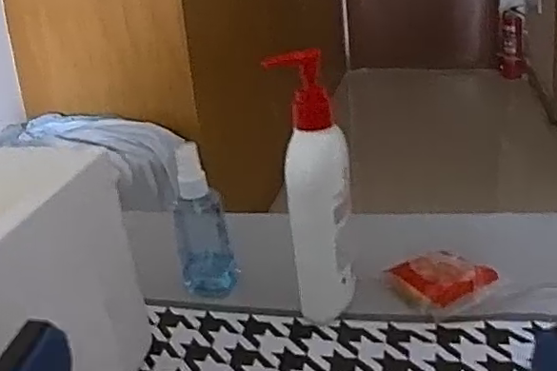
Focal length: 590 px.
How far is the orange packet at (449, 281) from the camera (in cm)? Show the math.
Real size ≈ 8.6 cm
Edges: (387, 281), (496, 281)
Size in the image = 496 − 387 = 109 px
Distance from the camera = focal length × real size ÷ size in the image = 590 × 8.6 ÷ 109 = 46.6 cm
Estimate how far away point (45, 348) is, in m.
0.098
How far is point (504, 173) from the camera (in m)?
2.333
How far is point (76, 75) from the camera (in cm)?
158.4
